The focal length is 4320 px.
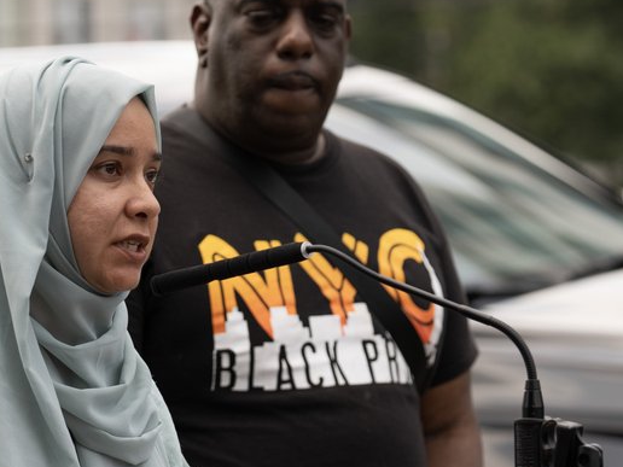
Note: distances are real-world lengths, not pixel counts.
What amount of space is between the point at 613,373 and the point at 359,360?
11.7 ft

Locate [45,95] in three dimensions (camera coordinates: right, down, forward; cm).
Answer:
(-35, -18, 564)

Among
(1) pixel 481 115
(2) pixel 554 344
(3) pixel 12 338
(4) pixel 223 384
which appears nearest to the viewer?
(3) pixel 12 338

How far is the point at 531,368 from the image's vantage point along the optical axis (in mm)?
5739

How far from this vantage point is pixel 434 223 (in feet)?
27.3

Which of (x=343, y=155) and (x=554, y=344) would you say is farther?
(x=554, y=344)

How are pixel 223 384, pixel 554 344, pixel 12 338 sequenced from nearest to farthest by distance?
pixel 12 338 → pixel 223 384 → pixel 554 344

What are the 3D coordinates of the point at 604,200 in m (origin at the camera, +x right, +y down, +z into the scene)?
(0.95, -0.11, 14.06)

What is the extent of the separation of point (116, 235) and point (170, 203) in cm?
187

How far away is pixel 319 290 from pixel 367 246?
26 cm

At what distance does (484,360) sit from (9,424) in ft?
19.0

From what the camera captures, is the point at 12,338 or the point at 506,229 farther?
the point at 506,229

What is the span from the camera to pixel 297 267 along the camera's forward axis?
24.9ft

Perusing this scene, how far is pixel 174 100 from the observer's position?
11.4m

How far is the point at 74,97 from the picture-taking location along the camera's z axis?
567cm

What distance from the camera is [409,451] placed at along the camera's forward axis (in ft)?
25.3

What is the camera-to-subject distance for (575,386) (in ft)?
36.4

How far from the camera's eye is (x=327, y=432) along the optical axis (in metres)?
7.43

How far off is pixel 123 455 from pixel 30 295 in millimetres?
308

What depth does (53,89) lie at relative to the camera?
567 cm

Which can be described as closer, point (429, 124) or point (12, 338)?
point (12, 338)

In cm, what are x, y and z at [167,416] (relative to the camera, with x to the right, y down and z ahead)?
(-21, 26, 617)

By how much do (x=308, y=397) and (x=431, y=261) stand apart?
729mm
